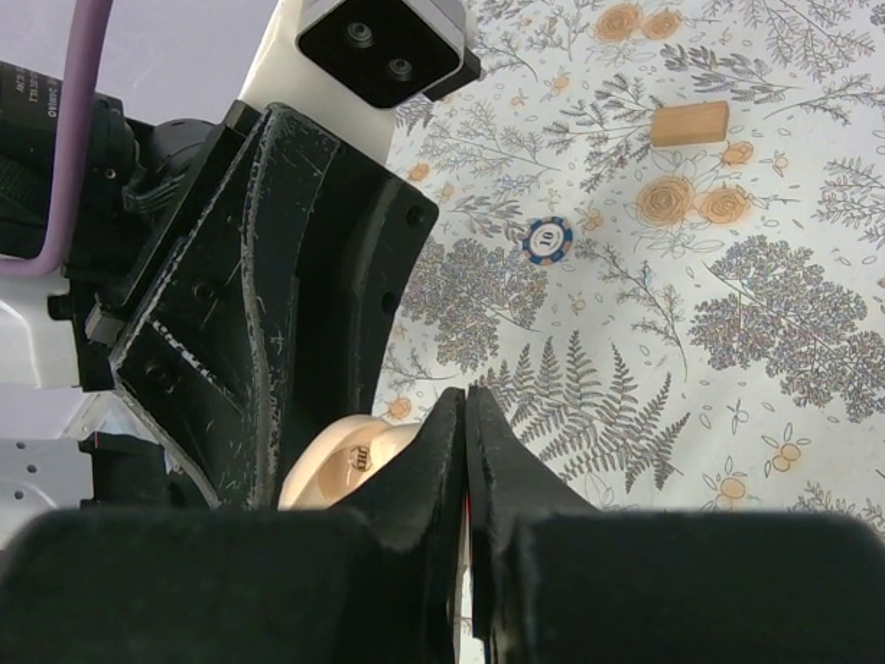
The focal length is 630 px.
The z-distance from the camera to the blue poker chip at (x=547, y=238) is 47.4 centimeters.
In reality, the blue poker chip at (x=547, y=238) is 3.9 centimeters wide.
